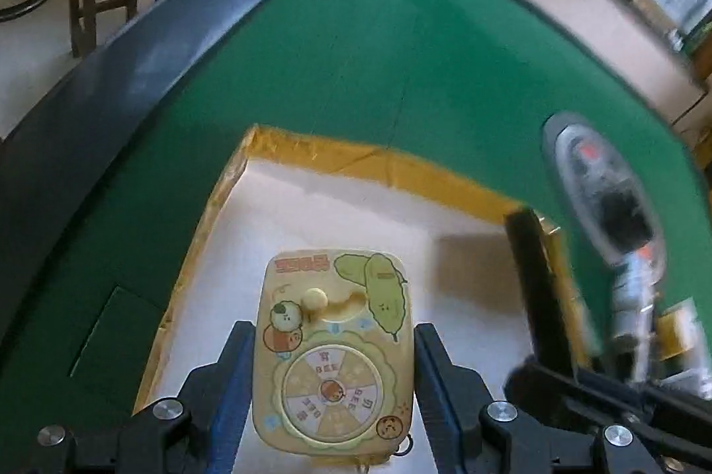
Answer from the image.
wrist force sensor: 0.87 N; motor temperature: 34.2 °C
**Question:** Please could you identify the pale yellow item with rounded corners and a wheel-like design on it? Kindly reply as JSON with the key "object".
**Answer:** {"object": "small cartoon-decorated toy or case"}

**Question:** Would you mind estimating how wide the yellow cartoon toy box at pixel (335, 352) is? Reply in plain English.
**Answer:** The real width of the yellow cartoon toy box at pixel (335, 352) is roughly 4.1 centimeters.

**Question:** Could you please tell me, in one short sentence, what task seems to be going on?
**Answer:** The gripper seems to be picking up or placing a small decorated item at a shallow white box.

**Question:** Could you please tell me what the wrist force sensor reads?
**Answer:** It reads 0.87 N.

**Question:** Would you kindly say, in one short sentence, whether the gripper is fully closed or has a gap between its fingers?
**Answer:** The gripper is not fully closed, as there is a gap between its fingers with an item in it.

